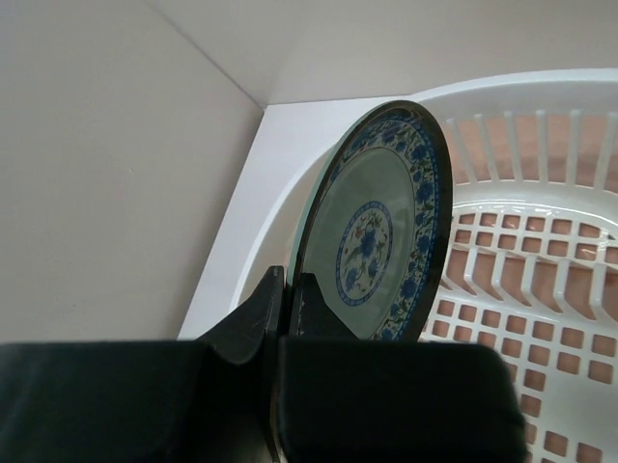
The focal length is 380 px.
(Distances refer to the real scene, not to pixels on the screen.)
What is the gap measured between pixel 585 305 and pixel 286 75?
1.581 ft

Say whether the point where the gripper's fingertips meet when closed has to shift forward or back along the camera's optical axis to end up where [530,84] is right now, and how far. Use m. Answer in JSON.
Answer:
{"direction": "forward", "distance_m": 0.112}

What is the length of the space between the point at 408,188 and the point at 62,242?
0.46m

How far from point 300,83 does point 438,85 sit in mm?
211

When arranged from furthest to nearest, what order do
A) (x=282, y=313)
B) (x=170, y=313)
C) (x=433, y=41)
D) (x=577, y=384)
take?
(x=170, y=313) → (x=433, y=41) → (x=577, y=384) → (x=282, y=313)

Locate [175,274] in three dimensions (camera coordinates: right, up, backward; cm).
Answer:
(-21.6, -6.4, -61.1)

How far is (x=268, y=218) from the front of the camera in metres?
0.35

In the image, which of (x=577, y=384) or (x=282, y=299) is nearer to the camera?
(x=282, y=299)

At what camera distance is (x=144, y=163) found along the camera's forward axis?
54.6cm

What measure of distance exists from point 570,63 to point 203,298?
0.56m

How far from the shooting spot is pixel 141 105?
20.87 inches

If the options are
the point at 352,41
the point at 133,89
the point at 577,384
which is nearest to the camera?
the point at 577,384

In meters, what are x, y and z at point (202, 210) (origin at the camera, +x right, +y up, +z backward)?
(-0.179, 0.041, -0.635)

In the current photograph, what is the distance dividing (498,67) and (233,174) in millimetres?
438

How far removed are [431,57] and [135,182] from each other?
0.42 meters

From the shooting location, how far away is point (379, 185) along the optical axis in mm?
182

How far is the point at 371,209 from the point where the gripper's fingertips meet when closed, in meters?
0.06

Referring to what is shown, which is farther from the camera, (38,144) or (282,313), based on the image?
(38,144)

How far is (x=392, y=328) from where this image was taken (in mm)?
220

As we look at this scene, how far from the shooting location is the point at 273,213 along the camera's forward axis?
352 mm

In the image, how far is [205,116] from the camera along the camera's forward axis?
0.61 meters

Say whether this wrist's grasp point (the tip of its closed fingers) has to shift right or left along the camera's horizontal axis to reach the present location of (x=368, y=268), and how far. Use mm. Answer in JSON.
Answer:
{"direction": "right", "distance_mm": 36}

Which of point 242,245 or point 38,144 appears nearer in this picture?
point 38,144

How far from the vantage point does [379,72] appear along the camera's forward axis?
0.50m

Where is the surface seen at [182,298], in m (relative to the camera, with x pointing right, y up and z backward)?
(-0.209, -0.105, -0.624)

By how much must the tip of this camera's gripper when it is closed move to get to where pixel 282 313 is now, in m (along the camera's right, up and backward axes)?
(-0.002, -0.007, 0.037)

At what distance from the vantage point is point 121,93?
0.51 meters
